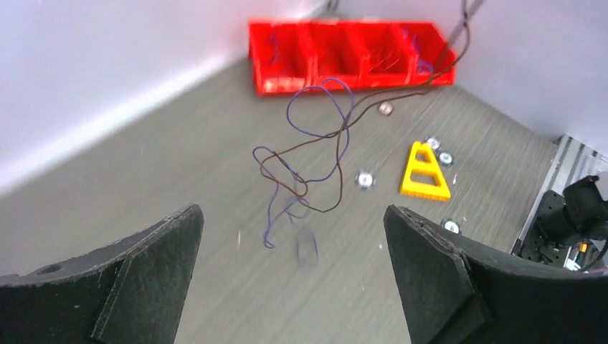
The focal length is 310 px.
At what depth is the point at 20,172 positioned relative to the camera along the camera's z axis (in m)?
0.517

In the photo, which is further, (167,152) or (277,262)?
(167,152)

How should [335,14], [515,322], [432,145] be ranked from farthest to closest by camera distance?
[335,14]
[432,145]
[515,322]

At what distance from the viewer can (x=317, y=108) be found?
0.691 metres

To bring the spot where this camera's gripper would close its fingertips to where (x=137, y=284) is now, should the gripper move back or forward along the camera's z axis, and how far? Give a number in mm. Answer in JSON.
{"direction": "back", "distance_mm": 63}

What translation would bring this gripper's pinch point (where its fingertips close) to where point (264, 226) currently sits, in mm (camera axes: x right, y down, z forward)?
(-64, 73, 376)

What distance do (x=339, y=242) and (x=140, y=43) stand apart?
50.2 centimetres

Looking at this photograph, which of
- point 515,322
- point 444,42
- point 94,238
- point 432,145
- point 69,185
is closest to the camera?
point 515,322

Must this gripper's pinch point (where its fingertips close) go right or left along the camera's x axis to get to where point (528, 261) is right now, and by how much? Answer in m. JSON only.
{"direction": "right", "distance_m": 0.062}

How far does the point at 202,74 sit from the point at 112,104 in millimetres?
198

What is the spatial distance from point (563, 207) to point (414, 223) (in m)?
0.610

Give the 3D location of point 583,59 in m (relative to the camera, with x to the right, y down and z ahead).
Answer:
(0.595, -0.242, 0.653)

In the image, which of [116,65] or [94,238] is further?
[116,65]

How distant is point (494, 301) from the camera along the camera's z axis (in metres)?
0.068

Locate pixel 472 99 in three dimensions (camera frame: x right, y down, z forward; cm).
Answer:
(42.9, -18.8, 78.6)

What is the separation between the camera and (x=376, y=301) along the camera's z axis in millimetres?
486

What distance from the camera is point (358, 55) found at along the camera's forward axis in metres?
0.693

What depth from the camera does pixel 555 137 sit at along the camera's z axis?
773 mm

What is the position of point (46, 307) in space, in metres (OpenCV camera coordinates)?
(-0.047, 0.024, 0.055)

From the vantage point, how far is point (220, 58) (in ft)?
2.379

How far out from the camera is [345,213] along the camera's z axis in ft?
1.842

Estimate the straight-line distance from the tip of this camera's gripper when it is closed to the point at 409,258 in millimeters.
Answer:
56

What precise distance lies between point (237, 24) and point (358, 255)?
0.573 meters

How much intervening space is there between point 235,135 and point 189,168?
111 millimetres

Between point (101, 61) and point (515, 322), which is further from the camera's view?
point (101, 61)

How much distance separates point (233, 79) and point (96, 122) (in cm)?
28.7

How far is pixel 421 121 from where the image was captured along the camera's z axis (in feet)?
2.346
